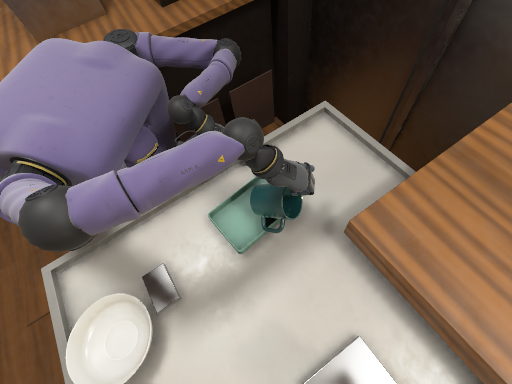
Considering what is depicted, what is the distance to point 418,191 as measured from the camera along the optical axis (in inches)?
22.92

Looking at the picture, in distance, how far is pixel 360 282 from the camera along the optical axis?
595mm

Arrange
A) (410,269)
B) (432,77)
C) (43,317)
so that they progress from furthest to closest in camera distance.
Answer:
(43,317) > (432,77) > (410,269)

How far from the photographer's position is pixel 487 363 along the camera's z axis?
423 millimetres

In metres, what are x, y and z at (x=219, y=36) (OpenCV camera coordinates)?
(-0.185, -0.786, 1.322)

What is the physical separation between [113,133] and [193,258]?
356 millimetres

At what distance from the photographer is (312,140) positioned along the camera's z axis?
0.81 m

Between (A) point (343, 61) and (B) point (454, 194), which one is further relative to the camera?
(A) point (343, 61)

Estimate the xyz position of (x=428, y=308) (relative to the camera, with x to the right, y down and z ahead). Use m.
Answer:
(0.319, 0.215, 0.483)

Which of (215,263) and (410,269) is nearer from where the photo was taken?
(410,269)

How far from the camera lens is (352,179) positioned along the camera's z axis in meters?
0.73

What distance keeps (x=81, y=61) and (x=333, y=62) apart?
1194 mm

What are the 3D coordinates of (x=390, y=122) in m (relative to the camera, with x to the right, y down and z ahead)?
(0.665, -0.344, 1.294)

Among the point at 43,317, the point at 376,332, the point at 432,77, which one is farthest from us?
the point at 43,317

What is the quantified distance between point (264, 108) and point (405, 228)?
129.1cm

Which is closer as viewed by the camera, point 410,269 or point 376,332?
point 410,269

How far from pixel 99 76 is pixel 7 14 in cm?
122.6

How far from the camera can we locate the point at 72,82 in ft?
2.12

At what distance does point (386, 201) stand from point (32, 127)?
791 mm

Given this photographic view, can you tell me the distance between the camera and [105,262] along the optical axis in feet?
2.24

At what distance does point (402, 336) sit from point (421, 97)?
3.176 ft

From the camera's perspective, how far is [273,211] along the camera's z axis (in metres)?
0.61

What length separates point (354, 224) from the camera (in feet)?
1.84
